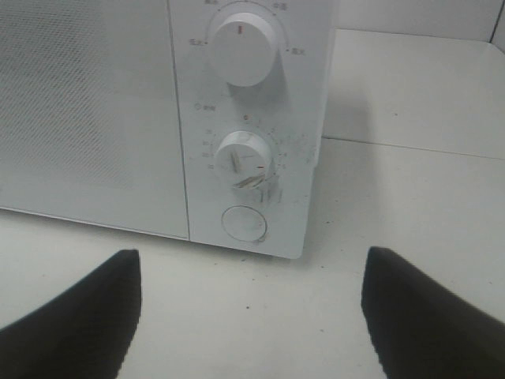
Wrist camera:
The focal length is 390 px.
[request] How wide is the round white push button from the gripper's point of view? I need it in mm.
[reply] 36 millimetres.
